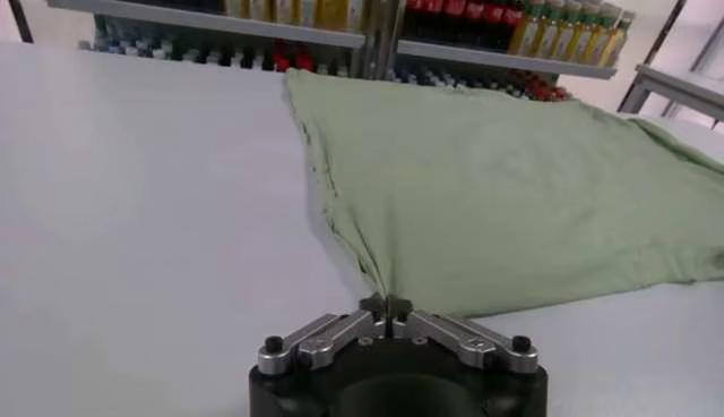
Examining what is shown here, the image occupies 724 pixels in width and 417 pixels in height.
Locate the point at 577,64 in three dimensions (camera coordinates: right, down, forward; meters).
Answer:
(0.795, -0.554, 1.365)

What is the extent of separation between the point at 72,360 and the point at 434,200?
28.0 cm

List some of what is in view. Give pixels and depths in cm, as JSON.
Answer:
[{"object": "cloth", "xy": [498, 193], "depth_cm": 37.7}]

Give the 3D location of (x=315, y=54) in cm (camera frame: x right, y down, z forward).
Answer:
(-17.3, -58.5, 136.8)

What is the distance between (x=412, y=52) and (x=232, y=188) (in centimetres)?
109.1

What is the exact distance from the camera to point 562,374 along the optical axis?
0.737 feet

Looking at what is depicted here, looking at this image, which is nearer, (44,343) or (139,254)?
(44,343)

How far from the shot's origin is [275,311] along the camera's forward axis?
22.8 centimetres

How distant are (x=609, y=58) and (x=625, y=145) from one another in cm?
111.4

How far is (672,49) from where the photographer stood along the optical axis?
79.96 inches

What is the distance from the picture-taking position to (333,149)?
1.272 ft

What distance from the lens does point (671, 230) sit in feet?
1.228

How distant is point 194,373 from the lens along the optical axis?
0.623 ft

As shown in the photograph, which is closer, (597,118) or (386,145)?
(386,145)

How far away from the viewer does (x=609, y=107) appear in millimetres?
2148

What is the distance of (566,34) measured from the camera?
4.267 feet

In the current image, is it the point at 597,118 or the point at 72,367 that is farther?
the point at 597,118

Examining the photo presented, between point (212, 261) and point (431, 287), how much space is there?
0.491 ft
